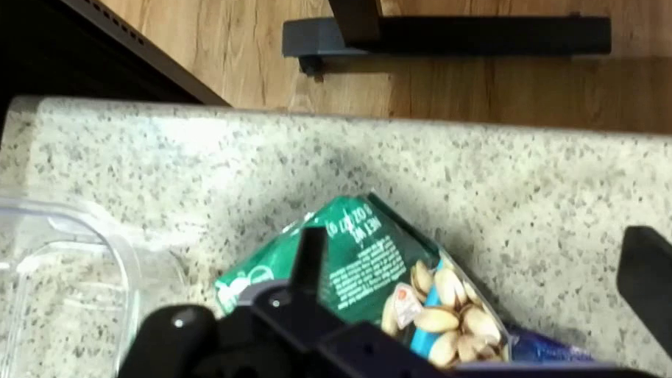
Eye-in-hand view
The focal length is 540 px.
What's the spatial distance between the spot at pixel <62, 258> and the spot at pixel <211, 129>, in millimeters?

112 millimetres

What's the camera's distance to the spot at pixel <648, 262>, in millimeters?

139 millimetres

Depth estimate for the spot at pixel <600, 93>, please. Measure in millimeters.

1115 millimetres

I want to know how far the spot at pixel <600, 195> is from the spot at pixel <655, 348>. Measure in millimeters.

83 millimetres

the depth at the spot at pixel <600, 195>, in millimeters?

279 millimetres

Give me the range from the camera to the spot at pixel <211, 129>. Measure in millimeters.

320 millimetres

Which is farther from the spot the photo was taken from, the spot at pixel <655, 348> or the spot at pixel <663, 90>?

the spot at pixel <663, 90>

